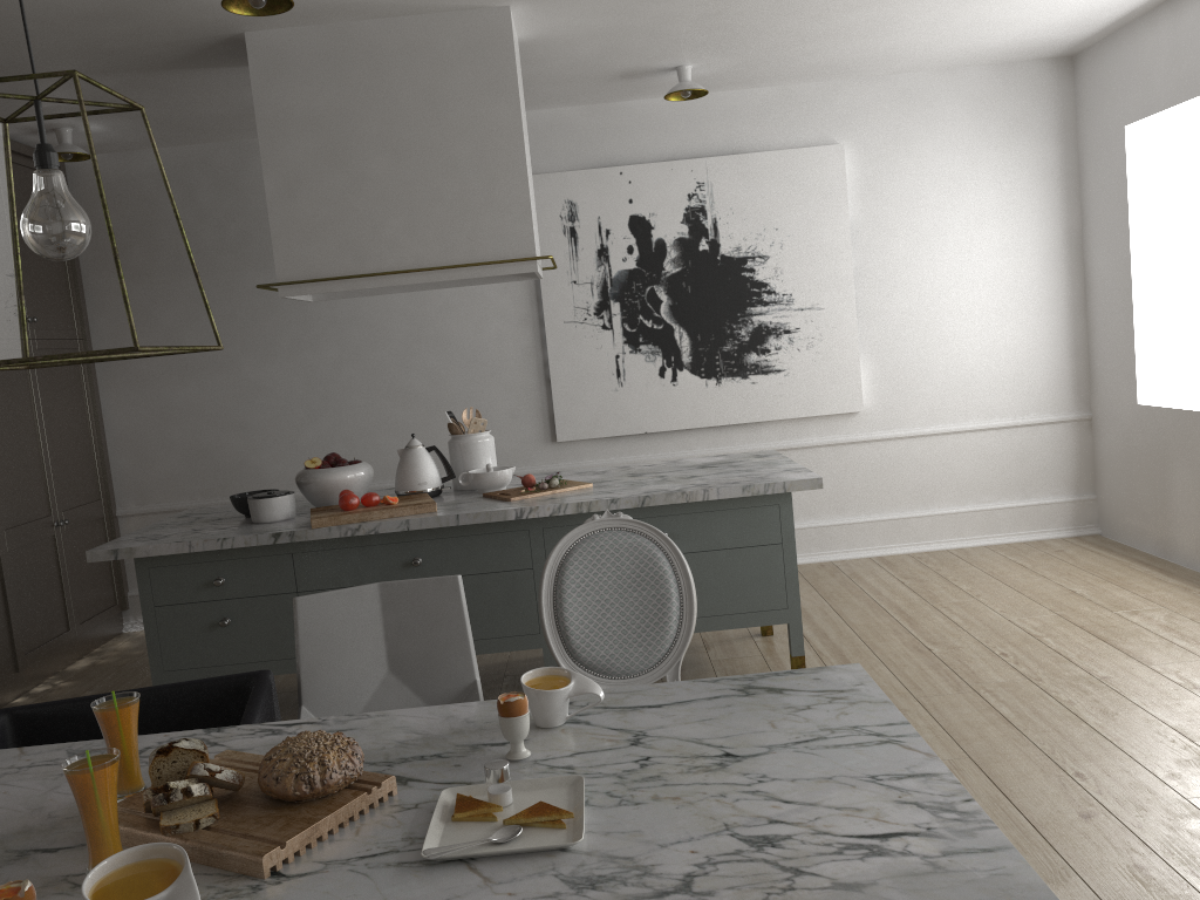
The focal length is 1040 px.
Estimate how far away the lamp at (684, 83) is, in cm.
455.5
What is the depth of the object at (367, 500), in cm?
347.0
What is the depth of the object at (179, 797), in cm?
147.2
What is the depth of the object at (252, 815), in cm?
153.0
